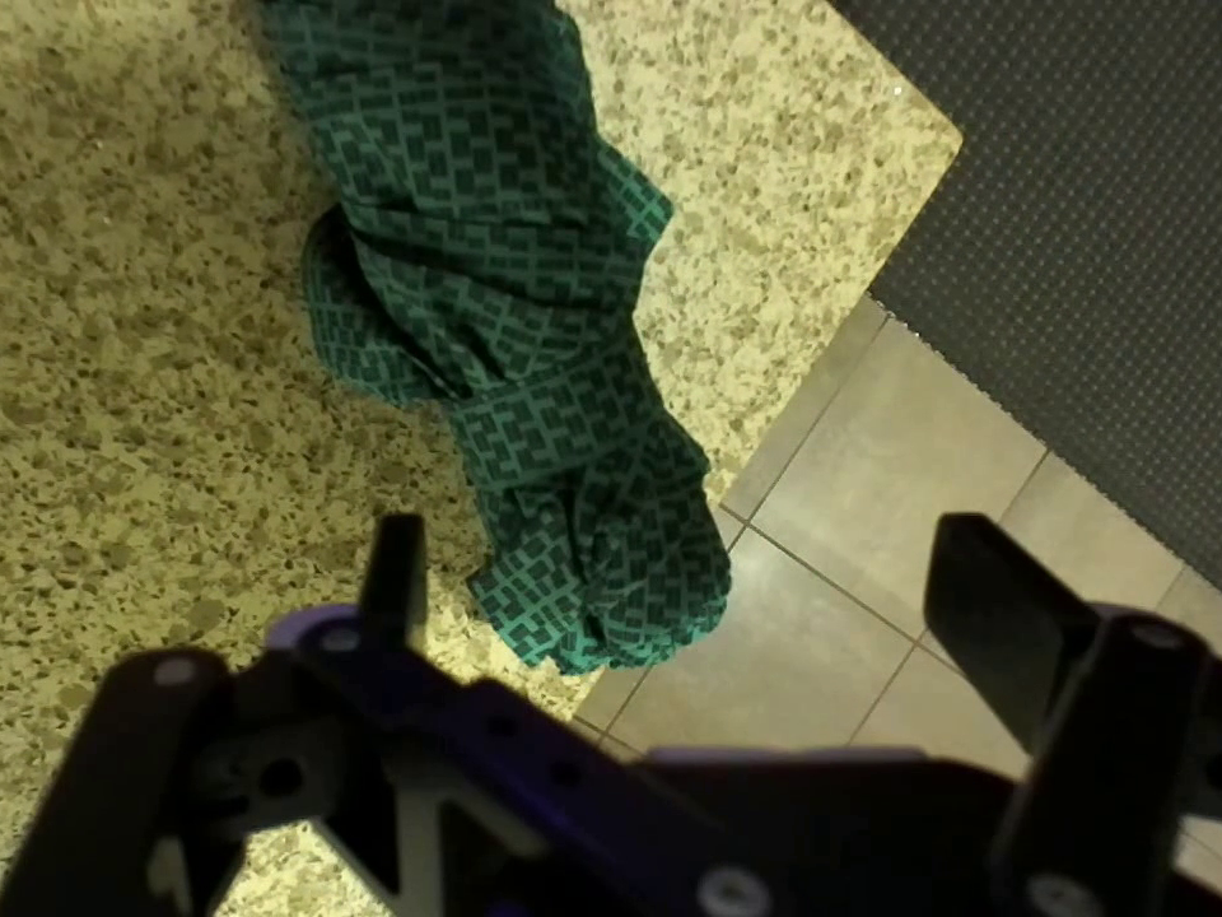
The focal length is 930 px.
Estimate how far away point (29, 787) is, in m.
0.265
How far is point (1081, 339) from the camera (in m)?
1.349
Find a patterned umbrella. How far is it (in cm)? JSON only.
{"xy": [479, 250], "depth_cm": 21.1}
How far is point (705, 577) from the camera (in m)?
0.239
